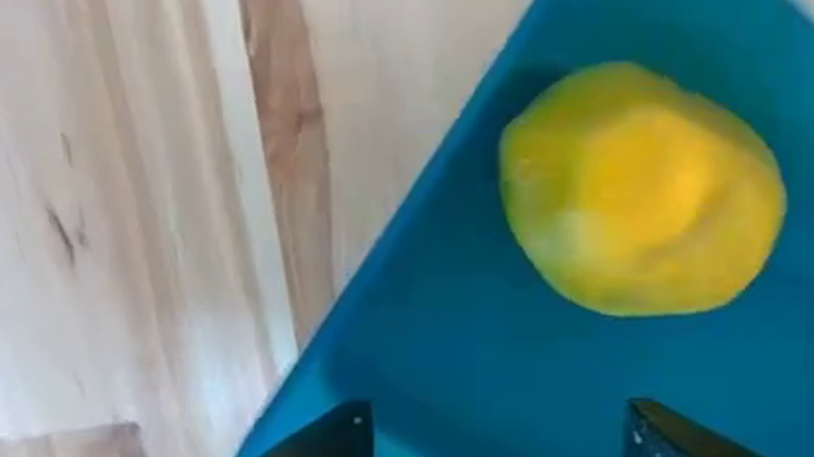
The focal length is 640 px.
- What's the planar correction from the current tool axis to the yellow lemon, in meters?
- right by 0.029 meters and up by 0.037 meters
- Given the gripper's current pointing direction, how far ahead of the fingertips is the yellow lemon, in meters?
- 0.031 meters
